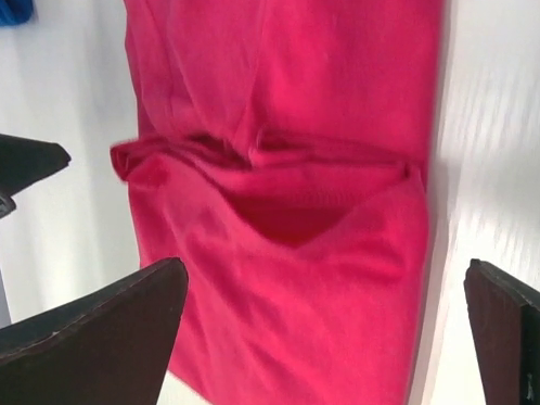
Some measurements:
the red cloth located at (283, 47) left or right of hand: left
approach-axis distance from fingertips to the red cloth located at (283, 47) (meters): 0.099
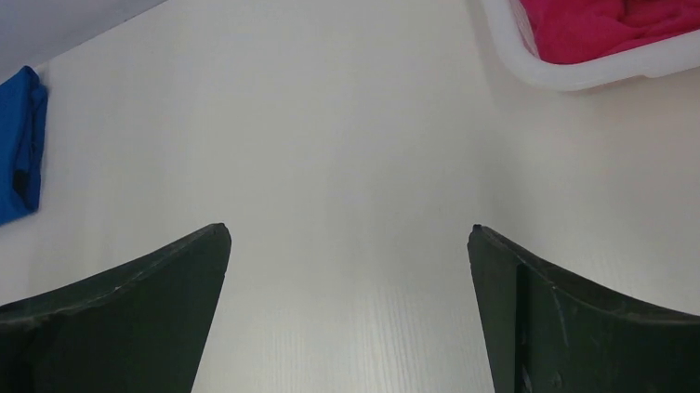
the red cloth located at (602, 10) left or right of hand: right
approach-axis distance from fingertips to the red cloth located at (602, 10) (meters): 0.172
